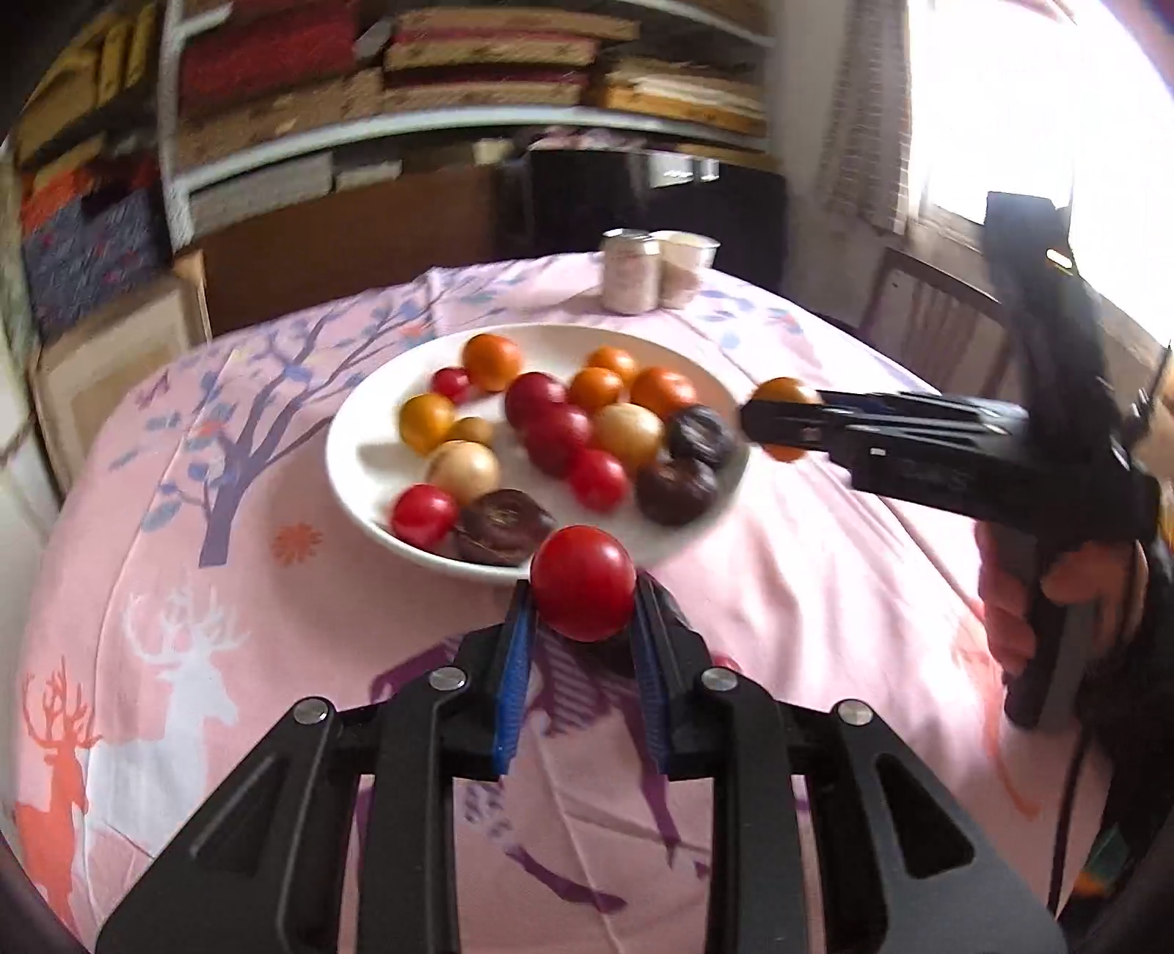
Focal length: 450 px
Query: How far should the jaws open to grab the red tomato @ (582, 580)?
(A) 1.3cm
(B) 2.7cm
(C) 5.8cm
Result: B
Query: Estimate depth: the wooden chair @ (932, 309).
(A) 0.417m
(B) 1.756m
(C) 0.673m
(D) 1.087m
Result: C
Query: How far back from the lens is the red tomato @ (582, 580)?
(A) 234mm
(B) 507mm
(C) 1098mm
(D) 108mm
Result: D
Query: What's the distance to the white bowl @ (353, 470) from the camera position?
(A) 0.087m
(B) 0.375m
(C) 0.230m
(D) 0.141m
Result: C
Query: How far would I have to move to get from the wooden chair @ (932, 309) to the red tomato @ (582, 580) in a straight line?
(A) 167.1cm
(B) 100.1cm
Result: B
